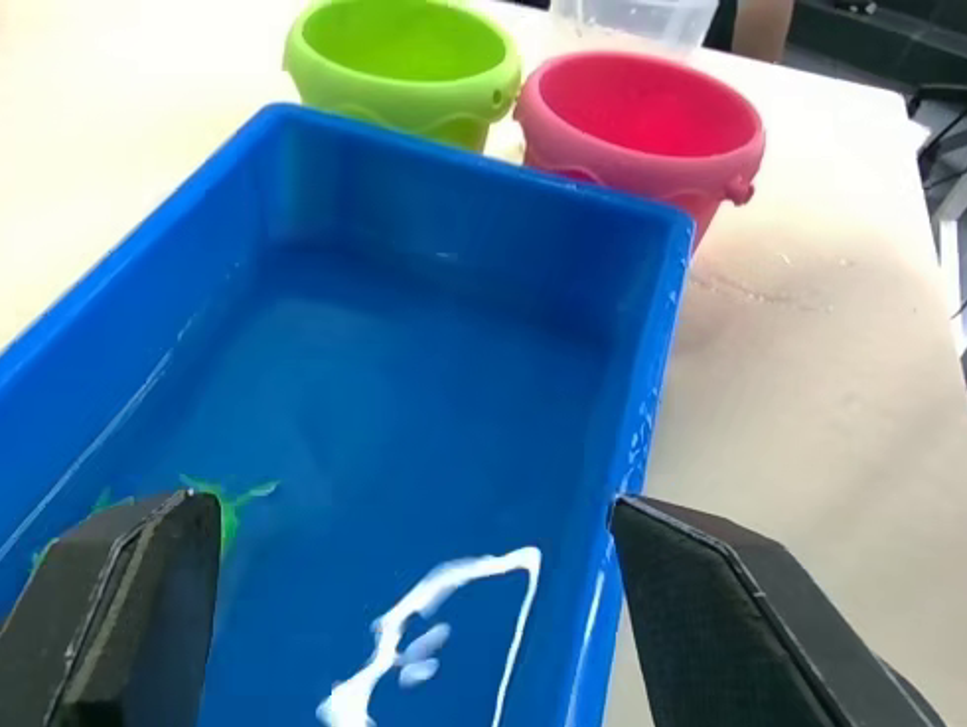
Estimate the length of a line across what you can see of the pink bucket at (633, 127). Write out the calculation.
Actual span ≈ 10.9 cm
Opposite edges: (528, 81), (752, 179)
Span in the image = √((752 − 528)² + (179 − 81)²) = 244 px
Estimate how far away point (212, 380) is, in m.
0.305
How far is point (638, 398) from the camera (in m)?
0.233
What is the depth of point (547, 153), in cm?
33.3
